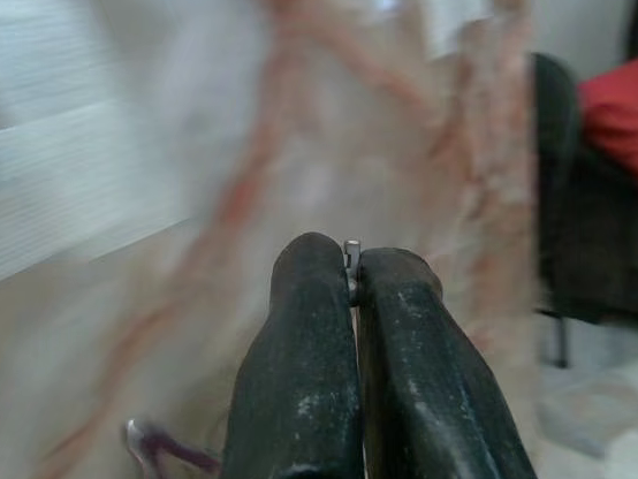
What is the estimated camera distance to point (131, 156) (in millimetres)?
139

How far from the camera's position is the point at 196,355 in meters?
0.166

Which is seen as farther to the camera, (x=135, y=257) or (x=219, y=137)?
(x=219, y=137)

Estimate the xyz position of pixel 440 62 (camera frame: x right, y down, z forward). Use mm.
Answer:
(76, -111, 293)

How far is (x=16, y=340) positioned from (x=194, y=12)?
0.366 ft

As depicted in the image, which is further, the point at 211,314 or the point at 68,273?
the point at 211,314

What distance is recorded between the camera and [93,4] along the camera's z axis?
125 mm

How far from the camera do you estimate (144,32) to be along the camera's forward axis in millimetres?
138

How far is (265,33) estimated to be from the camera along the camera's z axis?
0.175 meters

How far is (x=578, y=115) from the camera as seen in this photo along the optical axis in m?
0.784

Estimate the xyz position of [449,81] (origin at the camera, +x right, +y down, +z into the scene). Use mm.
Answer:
(85, -104, 304)

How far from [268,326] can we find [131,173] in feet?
0.307

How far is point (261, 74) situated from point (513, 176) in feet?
1.062

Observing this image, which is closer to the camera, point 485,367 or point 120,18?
point 485,367

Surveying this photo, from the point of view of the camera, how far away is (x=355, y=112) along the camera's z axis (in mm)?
226

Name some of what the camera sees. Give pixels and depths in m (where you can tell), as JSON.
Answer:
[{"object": "key", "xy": [154, 449], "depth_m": 0.155}, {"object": "metal ring", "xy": [352, 253]}]

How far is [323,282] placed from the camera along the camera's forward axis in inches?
2.88

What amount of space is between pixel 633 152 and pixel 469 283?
2.325ft
